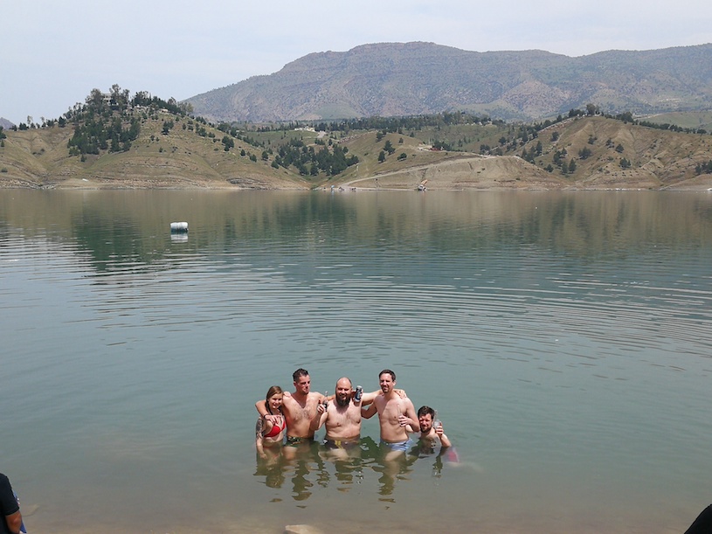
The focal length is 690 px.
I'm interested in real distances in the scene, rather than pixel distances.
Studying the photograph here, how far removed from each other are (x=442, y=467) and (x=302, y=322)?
15.8 m

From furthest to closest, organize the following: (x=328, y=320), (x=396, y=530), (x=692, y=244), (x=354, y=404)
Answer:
(x=692, y=244)
(x=328, y=320)
(x=354, y=404)
(x=396, y=530)

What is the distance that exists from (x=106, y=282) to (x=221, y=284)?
25.1 ft

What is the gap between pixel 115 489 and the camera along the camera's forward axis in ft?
54.6

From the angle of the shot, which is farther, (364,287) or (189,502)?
(364,287)

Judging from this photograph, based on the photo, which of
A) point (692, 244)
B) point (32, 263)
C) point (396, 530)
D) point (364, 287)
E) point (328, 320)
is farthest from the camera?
point (692, 244)

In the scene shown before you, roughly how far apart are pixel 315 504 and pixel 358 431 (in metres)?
3.46

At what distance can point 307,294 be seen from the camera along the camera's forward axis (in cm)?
3984

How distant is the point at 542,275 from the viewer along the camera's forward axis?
47156mm

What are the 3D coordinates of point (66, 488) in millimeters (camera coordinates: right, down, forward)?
(-6984, 5360, 16734)

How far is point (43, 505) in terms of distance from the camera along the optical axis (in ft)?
52.2

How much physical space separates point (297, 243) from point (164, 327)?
35459mm

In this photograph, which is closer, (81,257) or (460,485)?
(460,485)

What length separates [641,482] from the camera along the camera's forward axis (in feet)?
56.9

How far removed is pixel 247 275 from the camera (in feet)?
154

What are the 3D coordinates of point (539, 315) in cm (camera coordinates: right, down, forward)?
(916, 240, 3459)

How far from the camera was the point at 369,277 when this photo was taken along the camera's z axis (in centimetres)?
4606

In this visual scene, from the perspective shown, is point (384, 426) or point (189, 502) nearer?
point (189, 502)

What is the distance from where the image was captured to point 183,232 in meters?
75.9

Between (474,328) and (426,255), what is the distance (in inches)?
1003

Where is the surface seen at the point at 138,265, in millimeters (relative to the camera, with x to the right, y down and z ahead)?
(-16415, -132, 52281)

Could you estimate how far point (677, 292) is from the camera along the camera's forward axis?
41094 mm

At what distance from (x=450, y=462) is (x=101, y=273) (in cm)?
3612
